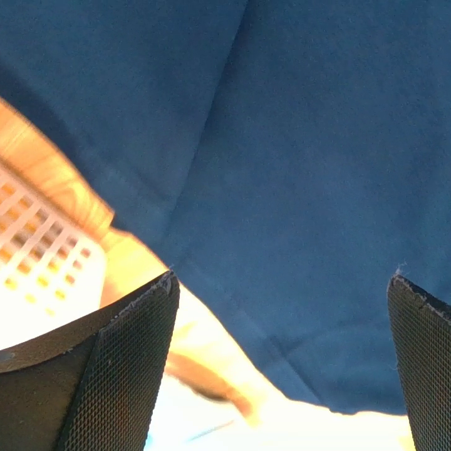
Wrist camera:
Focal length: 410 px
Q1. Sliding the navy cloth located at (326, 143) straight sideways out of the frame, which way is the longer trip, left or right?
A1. left

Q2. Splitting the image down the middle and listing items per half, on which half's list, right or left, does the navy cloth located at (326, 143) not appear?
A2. left

